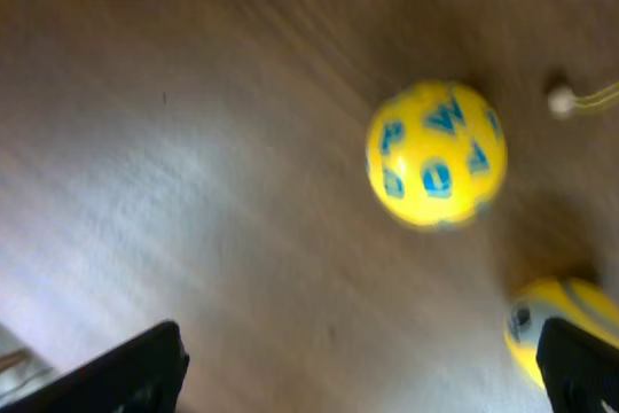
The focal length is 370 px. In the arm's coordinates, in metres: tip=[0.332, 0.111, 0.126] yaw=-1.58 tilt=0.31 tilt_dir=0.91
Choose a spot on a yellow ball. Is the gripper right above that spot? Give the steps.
Yellow ball: at (437, 149)
Going straight down, the gripper lands at: (421, 207)
Offset right in the image ≈ 0.011 m
Offset up in the image ≈ 0.041 m
Image right, in the arm's axes = (cos(yaw), sin(yaw)) = (cos(-1.58), sin(-1.58)) = (-0.009, -1.000)
Image up, in the arm's axes = (-sin(yaw), cos(yaw)) = (1.000, -0.009)
Move = offset right · image right + offset up · image up = 0.011 · (-0.009, -1.000) + 0.041 · (1.000, -0.009) = (0.041, -0.011) m
New position = tip + move = (0.332, 0.111) + (0.041, -0.011) = (0.373, 0.100) m
Distance to move = √(0.041² + (-0.011)²) = 0.042 m
Lined up (within 0.02 m)? 0.042 ≥ 0.02, so no
